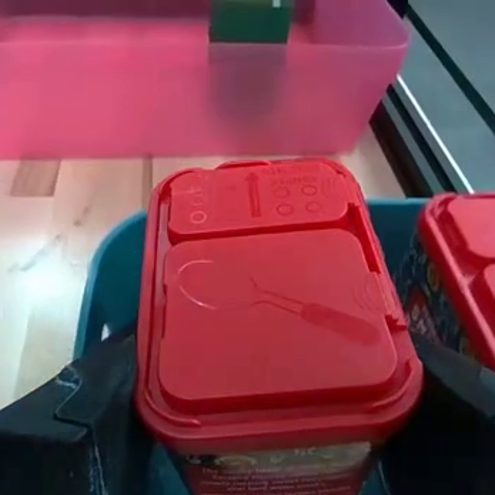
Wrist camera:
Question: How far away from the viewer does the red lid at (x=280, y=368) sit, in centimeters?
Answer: 7.2 centimeters.

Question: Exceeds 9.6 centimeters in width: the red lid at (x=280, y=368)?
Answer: No.

